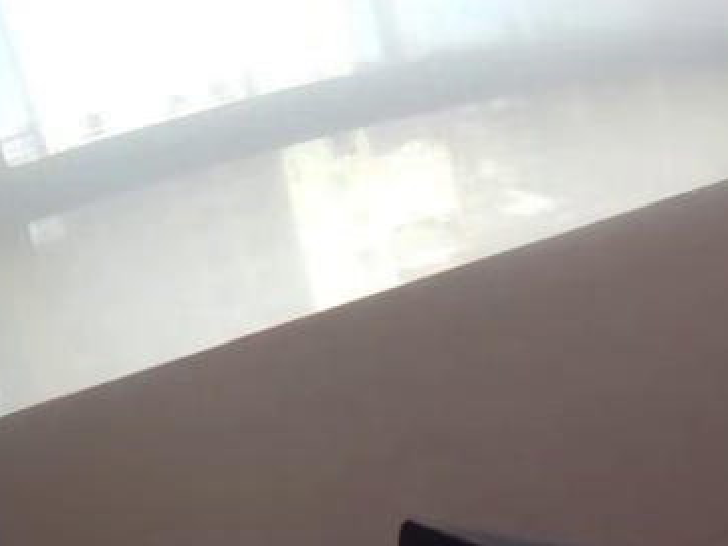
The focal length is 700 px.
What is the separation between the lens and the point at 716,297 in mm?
441

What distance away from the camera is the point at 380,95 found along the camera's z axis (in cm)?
72.3

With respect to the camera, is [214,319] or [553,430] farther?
[214,319]

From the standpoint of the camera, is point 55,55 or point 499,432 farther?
point 55,55

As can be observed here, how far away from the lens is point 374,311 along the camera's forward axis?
51.3 centimetres

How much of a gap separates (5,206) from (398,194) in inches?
15.98

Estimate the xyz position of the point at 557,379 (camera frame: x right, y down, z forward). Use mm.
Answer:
(110, 56, 377)

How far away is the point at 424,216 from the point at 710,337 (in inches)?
16.63

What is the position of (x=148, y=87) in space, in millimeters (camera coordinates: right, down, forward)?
(-196, -180, 622)

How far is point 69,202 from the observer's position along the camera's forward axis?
0.615 metres

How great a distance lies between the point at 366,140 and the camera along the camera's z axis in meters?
0.727

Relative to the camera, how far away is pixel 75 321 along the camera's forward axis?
2.099 ft

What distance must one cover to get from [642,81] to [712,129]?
17.6cm

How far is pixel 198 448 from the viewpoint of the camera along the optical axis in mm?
363

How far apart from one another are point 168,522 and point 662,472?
0.229m

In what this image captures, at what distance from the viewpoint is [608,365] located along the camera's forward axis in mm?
381

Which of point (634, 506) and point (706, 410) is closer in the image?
point (634, 506)

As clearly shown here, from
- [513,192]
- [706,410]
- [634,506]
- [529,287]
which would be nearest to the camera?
[634,506]

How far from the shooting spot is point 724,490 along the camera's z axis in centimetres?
26.2

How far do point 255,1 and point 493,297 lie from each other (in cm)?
37.1

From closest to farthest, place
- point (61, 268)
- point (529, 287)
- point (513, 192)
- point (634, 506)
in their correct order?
1. point (634, 506)
2. point (529, 287)
3. point (61, 268)
4. point (513, 192)

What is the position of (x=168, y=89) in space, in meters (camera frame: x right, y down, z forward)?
(-0.178, -0.179, 0.631)

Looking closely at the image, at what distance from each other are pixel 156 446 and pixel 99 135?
358 millimetres
